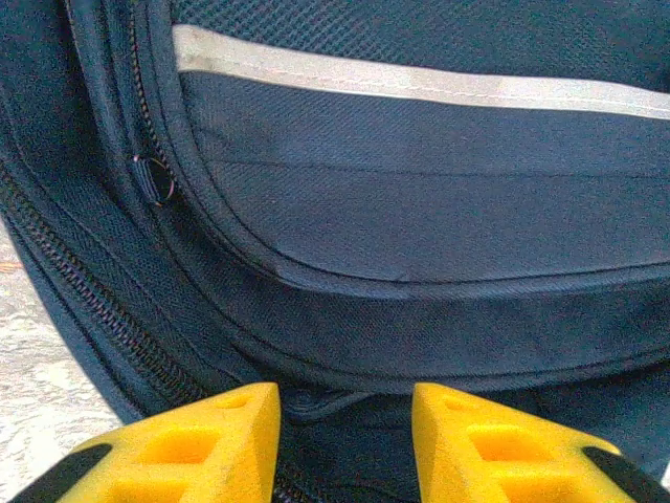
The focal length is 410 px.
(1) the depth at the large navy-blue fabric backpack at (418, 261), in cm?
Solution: 12.0 cm
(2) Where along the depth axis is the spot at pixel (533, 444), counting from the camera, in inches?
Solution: 2.6 in
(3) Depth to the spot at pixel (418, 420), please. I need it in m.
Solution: 0.087 m
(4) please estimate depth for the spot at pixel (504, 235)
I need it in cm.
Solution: 12.5 cm
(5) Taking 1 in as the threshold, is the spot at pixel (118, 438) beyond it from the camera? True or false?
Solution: true
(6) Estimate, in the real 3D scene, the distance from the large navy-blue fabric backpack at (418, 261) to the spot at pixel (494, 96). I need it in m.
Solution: 0.054 m
